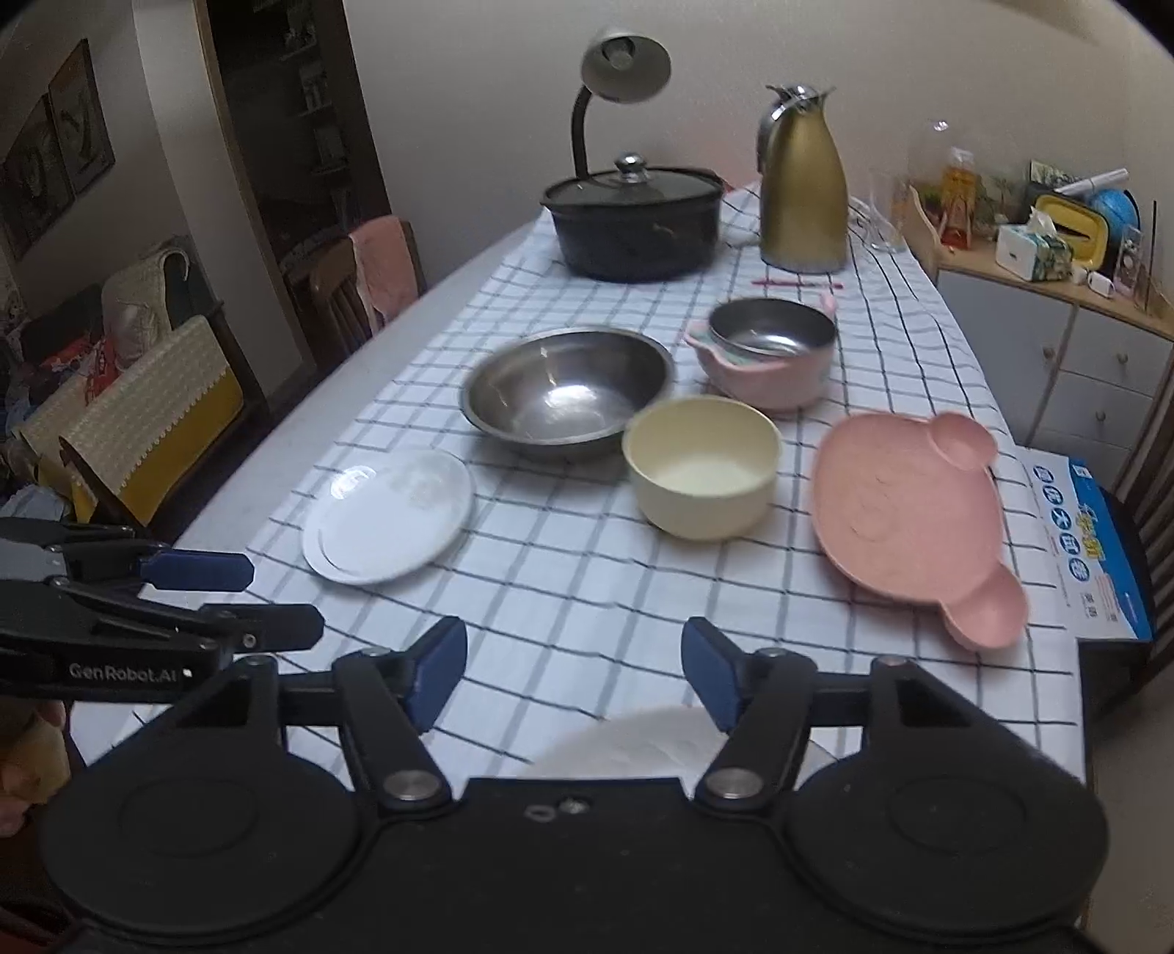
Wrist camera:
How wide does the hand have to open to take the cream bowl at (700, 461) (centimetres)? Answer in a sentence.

From the image, the width of the cream bowl at (700, 461) is estimated at 10.5 centimetres.

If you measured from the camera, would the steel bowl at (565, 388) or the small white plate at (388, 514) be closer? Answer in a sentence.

Checking the steel bowl at (565, 388) against the small white plate at (388, 514), the one with less depth is the small white plate.

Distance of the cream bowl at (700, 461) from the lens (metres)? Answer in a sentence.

The estimated depth of the cream bowl at (700, 461) from the camera is 0.414 metres.

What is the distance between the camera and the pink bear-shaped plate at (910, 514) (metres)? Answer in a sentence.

The estimated depth of the pink bear-shaped plate at (910, 514) from the camera is 0.359 metres.

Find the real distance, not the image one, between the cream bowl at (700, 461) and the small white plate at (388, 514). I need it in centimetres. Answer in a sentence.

The 3D distance between the cream bowl at (700, 461) and the small white plate at (388, 514) comes to 25.5 centimetres.

